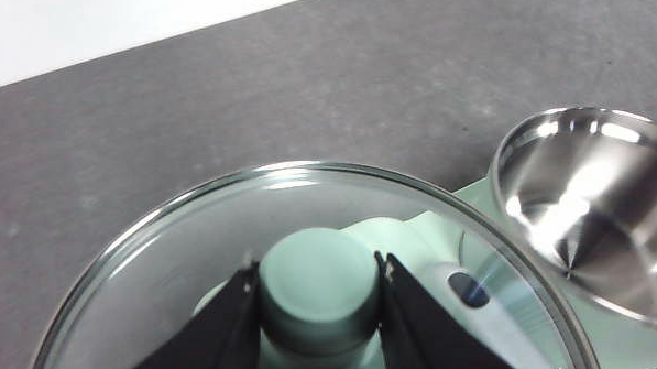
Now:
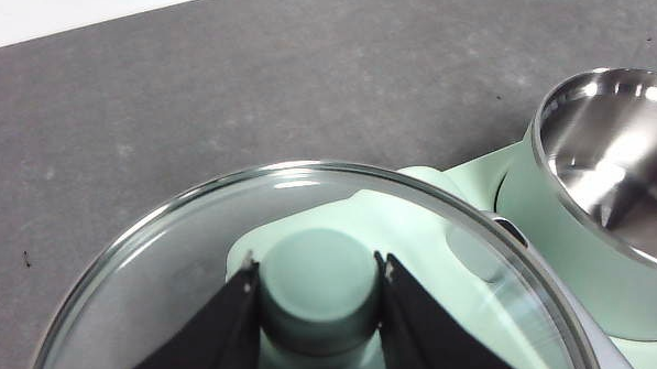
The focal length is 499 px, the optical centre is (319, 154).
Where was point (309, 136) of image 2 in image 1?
hidden
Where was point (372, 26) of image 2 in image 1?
[338, 61]
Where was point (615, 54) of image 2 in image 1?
[577, 79]
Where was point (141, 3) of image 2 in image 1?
[104, 47]
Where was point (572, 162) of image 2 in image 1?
[536, 197]
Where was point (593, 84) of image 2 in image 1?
[546, 124]
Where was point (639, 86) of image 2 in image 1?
[595, 123]
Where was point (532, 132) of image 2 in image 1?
[491, 177]
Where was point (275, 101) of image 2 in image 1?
[243, 143]
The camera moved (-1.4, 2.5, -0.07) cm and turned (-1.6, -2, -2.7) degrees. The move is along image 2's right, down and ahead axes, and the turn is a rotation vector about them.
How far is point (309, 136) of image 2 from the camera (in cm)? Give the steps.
Same point in image 1: hidden, so can't triangulate
Depth by eye ≈ 47.9 cm
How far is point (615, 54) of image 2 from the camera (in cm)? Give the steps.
Same point in image 1: (577, 79)
Lens distortion: small
Without the rotation = (577, 79) rotated by (1.6, 2, 2.7) degrees = (604, 76)
Parallax in y = 76 - 54 = 22 px
Pixels from centre = 76 - 154 = -78 px
Depth = (focal length × move down - pixels from centre × move ahead) / parallax = (499 × 2.5 - (-78) × (-0.07)) / 22 = (1247.5 - 5.46) / 22 = 1242.04 / 22 = 56.5 cm
